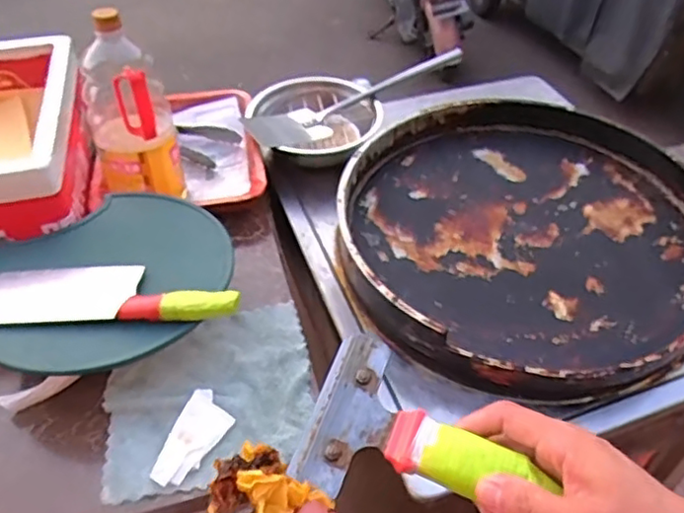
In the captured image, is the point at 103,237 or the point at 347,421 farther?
the point at 103,237

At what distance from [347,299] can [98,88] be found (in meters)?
0.439

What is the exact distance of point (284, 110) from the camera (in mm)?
1138

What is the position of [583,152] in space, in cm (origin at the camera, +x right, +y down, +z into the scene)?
(41.8, -18.0, 107.3)

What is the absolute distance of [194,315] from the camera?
0.693m

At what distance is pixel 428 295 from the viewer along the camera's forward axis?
84.7 cm

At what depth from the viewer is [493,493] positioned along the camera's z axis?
1.086ft

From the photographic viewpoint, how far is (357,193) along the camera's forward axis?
3.234 feet

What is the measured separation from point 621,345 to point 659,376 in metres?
0.068

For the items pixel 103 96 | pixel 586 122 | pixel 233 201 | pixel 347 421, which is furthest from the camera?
pixel 586 122

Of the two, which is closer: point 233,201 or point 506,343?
point 506,343

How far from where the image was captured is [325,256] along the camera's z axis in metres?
0.951

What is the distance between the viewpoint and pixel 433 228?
94.6 cm

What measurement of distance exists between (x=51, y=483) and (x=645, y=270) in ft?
2.592

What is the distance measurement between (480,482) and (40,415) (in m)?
0.570

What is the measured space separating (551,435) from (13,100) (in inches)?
41.49

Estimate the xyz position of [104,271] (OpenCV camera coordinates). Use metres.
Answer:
(-0.277, 0.018, 0.752)

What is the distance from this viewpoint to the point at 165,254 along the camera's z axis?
79.4 centimetres

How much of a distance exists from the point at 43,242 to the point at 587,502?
2.396 feet

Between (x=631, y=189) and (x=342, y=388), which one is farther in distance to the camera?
(x=631, y=189)

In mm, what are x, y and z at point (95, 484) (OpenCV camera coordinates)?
(-251, 233, 658)

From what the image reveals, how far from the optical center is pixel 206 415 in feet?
2.291

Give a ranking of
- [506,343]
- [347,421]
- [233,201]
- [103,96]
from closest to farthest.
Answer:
[347,421], [506,343], [103,96], [233,201]
